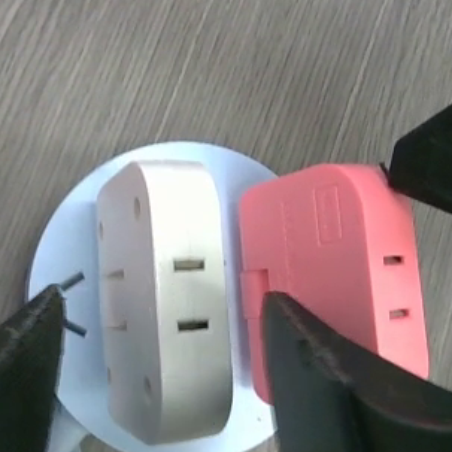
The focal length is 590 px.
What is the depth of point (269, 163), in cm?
22.7
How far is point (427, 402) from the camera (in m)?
0.078
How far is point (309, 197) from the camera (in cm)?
15.9
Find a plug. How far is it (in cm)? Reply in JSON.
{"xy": [164, 305], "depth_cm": 12.6}
